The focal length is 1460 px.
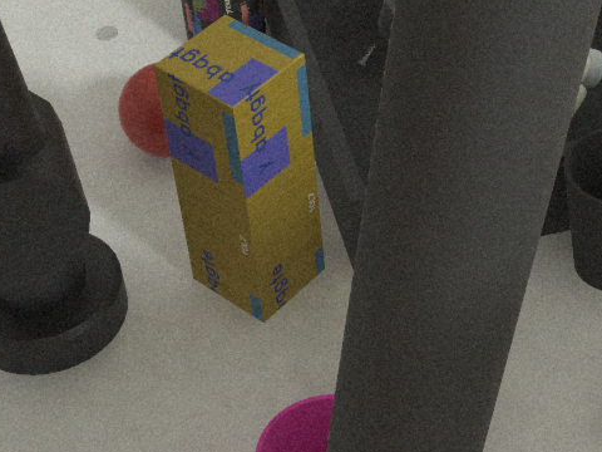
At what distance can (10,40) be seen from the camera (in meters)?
1.26

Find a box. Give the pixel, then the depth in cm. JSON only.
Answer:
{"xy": [243, 163], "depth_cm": 90.6}

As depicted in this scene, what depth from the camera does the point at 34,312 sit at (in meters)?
0.98

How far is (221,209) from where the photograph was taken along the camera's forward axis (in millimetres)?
956

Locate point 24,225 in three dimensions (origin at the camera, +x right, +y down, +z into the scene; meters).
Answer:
(-0.170, 0.000, 0.907)

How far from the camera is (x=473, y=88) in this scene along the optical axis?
471 millimetres

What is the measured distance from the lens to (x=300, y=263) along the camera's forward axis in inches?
39.83

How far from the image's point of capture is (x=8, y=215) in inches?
35.33

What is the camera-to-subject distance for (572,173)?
981 millimetres

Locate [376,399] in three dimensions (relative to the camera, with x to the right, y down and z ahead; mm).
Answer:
(30, 69, 585)

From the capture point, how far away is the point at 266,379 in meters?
0.98

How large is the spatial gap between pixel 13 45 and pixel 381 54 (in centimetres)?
31.5
